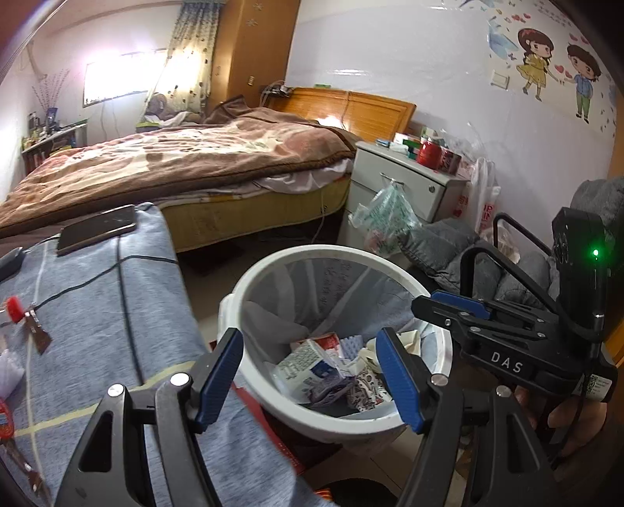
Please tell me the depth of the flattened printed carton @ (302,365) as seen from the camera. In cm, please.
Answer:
25.1cm
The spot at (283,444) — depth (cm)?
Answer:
32.5cm
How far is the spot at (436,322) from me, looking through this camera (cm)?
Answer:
15.7cm
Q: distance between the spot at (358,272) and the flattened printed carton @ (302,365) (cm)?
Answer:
15.4cm
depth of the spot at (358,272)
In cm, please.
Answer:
33.8cm
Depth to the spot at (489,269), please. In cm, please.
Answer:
48.1cm
